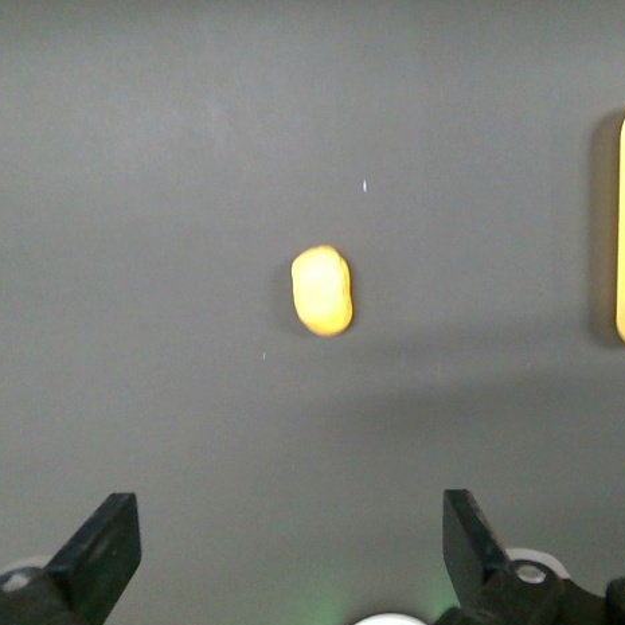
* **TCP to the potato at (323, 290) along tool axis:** 38.8 cm
